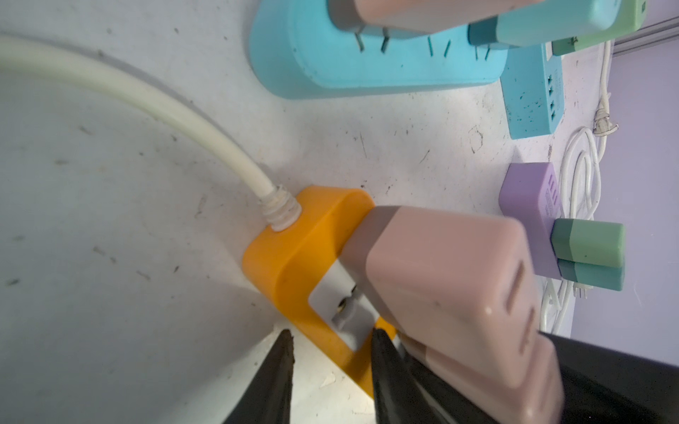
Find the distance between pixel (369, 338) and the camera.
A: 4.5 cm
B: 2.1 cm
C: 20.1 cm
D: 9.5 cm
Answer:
D
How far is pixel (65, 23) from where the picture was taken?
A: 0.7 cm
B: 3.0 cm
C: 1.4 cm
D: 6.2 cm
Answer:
D
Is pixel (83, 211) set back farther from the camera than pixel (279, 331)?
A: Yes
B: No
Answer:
B
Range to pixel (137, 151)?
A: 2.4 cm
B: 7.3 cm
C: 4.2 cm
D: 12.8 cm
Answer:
B
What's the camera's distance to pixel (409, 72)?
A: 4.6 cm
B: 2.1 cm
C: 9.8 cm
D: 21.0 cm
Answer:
C
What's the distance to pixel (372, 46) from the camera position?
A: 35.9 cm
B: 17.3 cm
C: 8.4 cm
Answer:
C
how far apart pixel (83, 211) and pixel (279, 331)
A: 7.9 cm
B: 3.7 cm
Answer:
A
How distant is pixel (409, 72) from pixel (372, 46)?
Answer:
2.3 cm.
